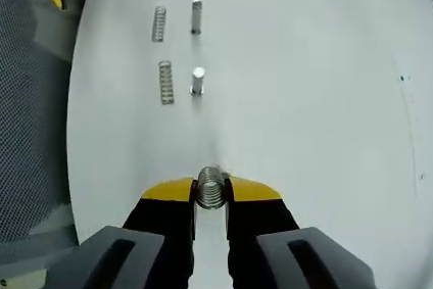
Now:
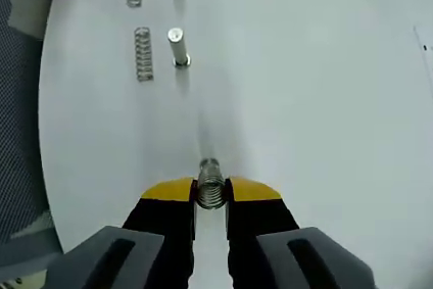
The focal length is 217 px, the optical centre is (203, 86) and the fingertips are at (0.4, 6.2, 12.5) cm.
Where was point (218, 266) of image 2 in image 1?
[218, 266]
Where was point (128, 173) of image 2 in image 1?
[148, 176]
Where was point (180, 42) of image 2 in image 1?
[201, 77]
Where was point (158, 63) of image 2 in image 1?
[178, 91]
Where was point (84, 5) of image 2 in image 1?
[111, 34]
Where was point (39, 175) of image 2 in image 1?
[64, 174]
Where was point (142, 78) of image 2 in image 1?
[165, 102]
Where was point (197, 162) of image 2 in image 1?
[206, 169]
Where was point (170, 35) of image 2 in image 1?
[194, 72]
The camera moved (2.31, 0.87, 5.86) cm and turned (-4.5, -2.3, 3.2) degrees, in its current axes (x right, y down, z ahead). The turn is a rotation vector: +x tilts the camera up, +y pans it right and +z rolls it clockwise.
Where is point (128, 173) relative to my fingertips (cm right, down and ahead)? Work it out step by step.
In image 1: (148, 176)
Lens distortion: too large to triangulate
Depth: about 18.1 cm
Right of the camera: about -7.0 cm
Down from the camera: about 8.0 cm
Offset = (right, down, depth) - fingertips = (-7.0, 8.0, 18.1) - (0.4, 6.2, 12.5) = (-7.4, 1.8, 5.6) cm
Between the fingers? no
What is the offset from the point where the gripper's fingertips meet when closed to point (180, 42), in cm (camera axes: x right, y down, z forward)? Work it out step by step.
In image 1: (201, 77)
Lens distortion: small
Corrected for the turn = (201, 77) rotated by (4.5, 2.3, -3.2) degrees = (209, 60)
Disparity in x = 209 - 180 = 29 px
Pixels from centre = 209 - 203 = 6 px
Depth = (focal length * move right - pixels from centre * move ahead) / disparity = (217 * 2.31 - 6 * 5.86) / 29 = (501.27 - 35.16) / 29 = 466.11 / 29 = 16.1 cm
Right of the camera = (x - centre x) * depth / focal length = (180 - 203) * 16.1 / 217 = -1.7 cm
Down from the camera = (y - centre y) * depth / focal length = (42 - 86) * 16.1 / 217 = -3.3 cm
Offset = (right, down, depth) - fingertips = (-1.7, -3.3, 16.1) - (0.4, 6.2, 12.5) = (-2.1, -9.5, 3.6) cm
Between the fingers? no
